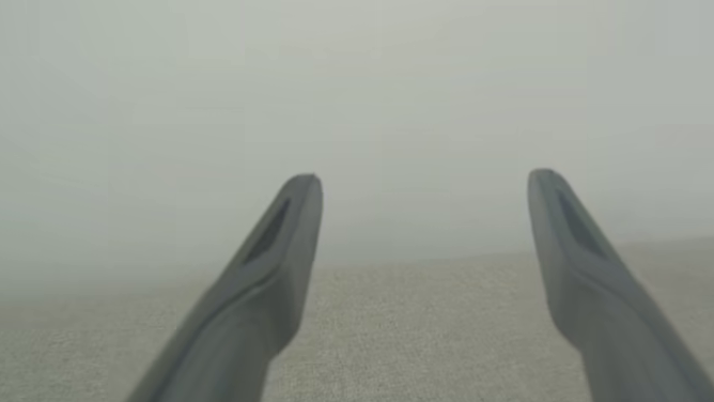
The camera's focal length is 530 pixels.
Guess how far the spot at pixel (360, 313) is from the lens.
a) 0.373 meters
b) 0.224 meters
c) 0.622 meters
a) 0.373 meters
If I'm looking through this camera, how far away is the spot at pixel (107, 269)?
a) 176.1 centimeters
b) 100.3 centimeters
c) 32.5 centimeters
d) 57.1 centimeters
d) 57.1 centimeters
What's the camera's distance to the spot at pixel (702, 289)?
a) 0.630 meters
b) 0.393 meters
b) 0.393 meters
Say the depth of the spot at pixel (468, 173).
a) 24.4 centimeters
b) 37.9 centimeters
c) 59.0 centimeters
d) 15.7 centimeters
c) 59.0 centimeters
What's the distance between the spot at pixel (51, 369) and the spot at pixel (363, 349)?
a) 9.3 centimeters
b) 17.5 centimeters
b) 17.5 centimeters
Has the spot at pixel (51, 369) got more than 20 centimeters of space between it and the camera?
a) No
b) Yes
b) Yes
